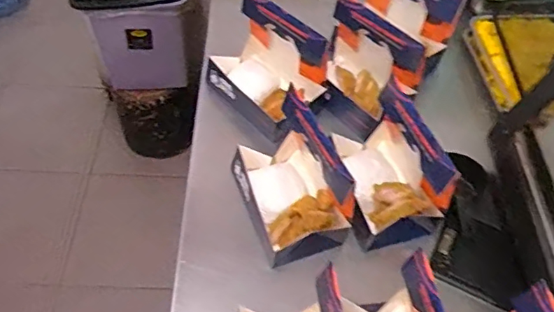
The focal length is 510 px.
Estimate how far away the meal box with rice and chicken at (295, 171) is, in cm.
68.4
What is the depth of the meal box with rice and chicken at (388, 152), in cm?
70.9
